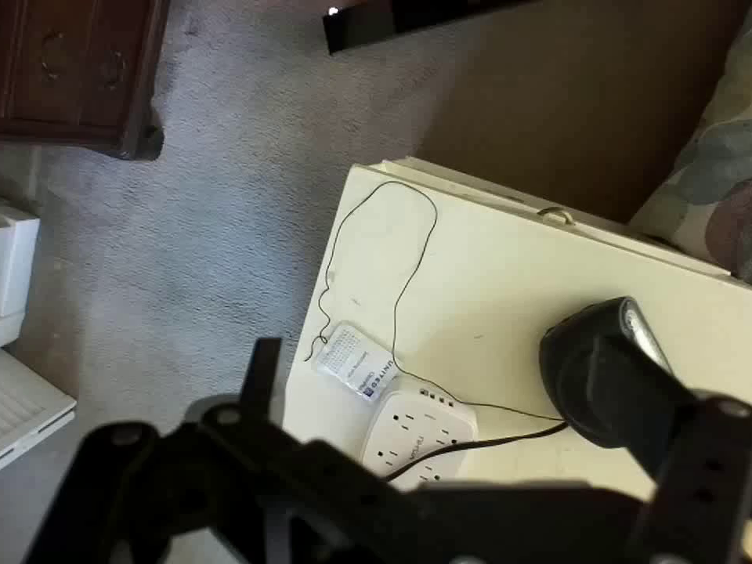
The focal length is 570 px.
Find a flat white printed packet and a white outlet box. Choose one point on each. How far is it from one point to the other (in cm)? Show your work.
Flat white printed packet: pixel (357, 363), depth ≈ 61.3 cm
White outlet box: pixel (416, 432), depth ≈ 57.9 cm
Offset across the image ≈ 8.7 cm
Depth offset = 61.3 - 57.9 = 3.4 cm
Straight-line distance = √(offset across the image² + depth offset²) = √(8.7² + 3.4²) = 9.3 cm
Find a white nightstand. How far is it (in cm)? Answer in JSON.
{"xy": [494, 267], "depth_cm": 56.5}
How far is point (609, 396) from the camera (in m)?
0.150
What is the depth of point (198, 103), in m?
1.287
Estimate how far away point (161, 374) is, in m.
1.449
